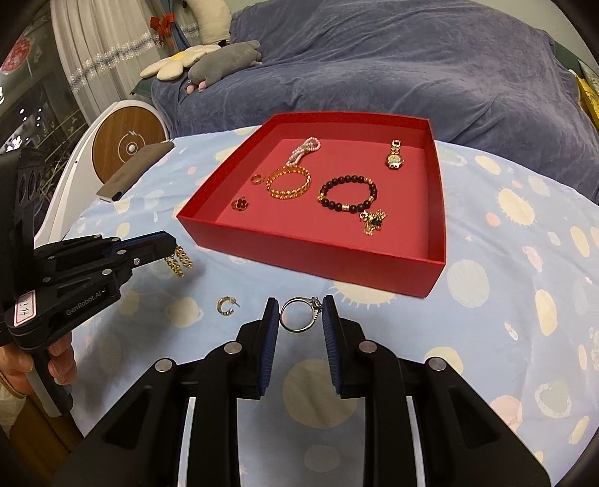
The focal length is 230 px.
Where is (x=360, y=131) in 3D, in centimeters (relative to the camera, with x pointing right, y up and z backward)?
(9.0, 16.6, -31.0)

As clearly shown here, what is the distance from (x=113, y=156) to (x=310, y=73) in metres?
0.966

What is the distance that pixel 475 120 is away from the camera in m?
0.500

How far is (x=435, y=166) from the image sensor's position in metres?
0.198

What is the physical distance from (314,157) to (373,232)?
0.516 feet

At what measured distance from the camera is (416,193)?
235 millimetres

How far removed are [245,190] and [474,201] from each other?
0.952 feet

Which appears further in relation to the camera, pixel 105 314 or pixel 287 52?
pixel 287 52

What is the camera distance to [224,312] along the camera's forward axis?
0.633 feet

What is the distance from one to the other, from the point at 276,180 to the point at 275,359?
0.220m

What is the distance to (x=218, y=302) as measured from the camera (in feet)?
0.658

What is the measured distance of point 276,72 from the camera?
0.790m

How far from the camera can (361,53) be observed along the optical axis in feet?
2.519

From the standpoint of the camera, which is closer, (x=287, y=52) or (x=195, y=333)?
(x=195, y=333)

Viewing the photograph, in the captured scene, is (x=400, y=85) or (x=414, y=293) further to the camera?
(x=400, y=85)

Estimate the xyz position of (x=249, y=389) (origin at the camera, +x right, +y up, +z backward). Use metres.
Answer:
(-0.016, -0.047, -0.063)

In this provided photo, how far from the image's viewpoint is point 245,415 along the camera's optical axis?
0.134 meters

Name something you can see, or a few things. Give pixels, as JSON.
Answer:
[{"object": "gold chain", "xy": [179, 260]}, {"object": "silver ring", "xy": [300, 314]}]
